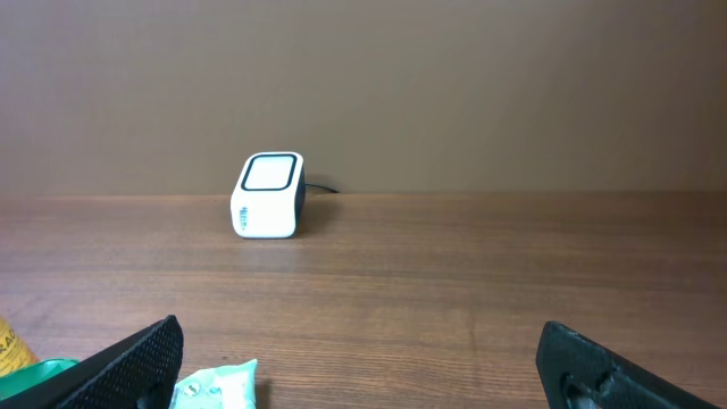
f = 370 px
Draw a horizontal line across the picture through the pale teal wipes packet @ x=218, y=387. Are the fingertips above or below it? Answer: Above
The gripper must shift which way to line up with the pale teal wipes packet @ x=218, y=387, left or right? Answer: Left
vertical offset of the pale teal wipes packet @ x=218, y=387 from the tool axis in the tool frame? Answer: Down 164 millimeters
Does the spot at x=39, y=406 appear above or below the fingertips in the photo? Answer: Below
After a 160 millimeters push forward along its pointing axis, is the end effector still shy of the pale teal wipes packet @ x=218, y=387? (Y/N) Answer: N
